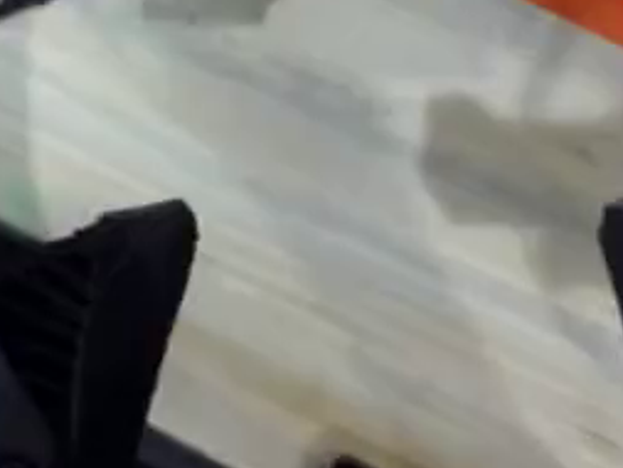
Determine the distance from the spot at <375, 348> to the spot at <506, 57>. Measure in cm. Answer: The distance is about 16.2 centimetres.
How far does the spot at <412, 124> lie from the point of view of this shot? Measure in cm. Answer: Somewhere near 42.5 centimetres.
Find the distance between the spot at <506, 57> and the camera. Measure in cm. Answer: It's about 40.1 centimetres away.
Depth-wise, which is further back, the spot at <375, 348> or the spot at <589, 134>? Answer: I think the spot at <375, 348>.
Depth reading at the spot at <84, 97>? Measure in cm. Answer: The camera is 48.4 centimetres from the spot at <84, 97>.
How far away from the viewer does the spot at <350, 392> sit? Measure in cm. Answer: Approximately 47.5 centimetres.
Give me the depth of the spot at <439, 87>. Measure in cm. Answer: About 41.6 centimetres.
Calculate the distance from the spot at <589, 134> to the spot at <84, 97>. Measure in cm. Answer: Somewhere around 26.2 centimetres.
